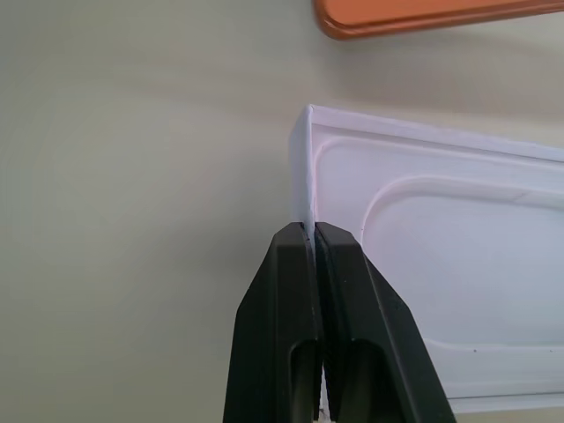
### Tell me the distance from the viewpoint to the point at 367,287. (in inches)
Close to 2.6in.

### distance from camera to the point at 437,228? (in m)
Depth: 0.118m.

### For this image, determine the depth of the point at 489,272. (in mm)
Close to 117mm.

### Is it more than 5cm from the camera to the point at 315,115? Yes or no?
yes

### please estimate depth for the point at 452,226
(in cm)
Maybe 12.0cm.

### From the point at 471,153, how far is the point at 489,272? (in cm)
I get 4.5cm.

